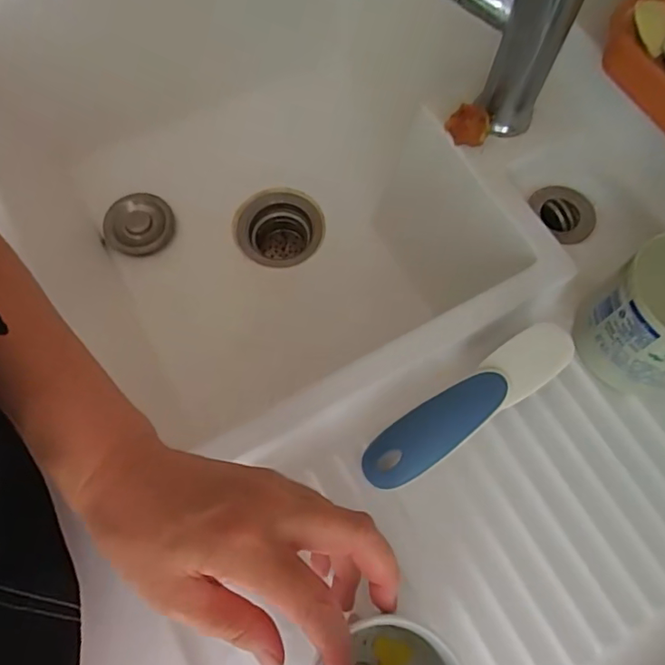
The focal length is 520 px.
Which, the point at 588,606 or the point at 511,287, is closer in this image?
the point at 588,606

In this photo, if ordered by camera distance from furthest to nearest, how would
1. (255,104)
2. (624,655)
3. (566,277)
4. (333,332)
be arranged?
(255,104) > (333,332) > (566,277) > (624,655)

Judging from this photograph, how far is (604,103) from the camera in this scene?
441 millimetres

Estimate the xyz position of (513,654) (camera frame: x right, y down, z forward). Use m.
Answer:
(0.115, 0.204, 0.330)

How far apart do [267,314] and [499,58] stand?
364mm

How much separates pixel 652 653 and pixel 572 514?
91mm

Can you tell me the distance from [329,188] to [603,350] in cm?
49.3

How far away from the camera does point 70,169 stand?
72.2cm

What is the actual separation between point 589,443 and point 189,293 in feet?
1.520

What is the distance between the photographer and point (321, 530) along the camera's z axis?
0.237 m

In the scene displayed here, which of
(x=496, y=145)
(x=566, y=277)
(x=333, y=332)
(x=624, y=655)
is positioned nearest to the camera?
(x=624, y=655)

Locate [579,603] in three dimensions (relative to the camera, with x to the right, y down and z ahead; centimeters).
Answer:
(16.2, 17.8, 34.1)

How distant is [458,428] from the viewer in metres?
0.351

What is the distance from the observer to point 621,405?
391 mm

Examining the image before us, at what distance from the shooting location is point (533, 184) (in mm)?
467

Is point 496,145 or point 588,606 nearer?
point 588,606

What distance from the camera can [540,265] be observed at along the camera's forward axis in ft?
1.337

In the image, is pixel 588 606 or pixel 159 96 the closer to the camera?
pixel 588 606

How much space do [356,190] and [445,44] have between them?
0.237m

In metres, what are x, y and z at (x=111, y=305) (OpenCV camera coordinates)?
(-0.265, -0.032, 0.627)

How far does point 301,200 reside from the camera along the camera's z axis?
26.61 inches

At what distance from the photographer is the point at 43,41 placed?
60.9 cm

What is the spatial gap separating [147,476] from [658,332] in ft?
1.023
